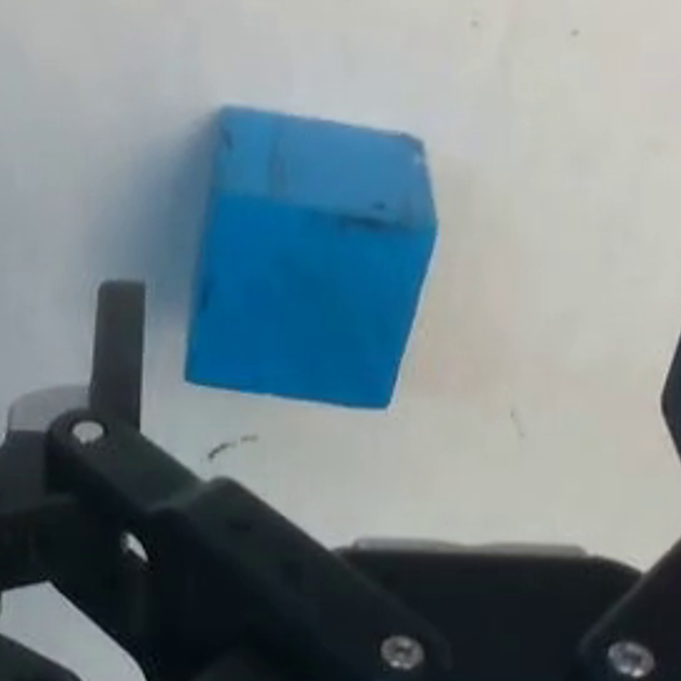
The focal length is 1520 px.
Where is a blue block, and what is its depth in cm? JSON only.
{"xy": [319, 224], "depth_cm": 32.9}
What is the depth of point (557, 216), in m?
0.378
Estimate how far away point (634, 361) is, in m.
0.400
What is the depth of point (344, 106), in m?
0.365
